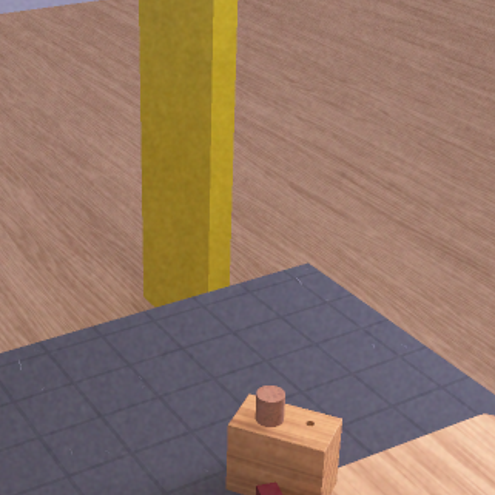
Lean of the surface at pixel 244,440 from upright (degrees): 0°
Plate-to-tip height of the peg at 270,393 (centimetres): 1.8 centimeters
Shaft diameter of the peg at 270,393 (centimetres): 1.7 centimeters
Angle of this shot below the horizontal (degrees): 28°
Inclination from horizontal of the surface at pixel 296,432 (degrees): 0°
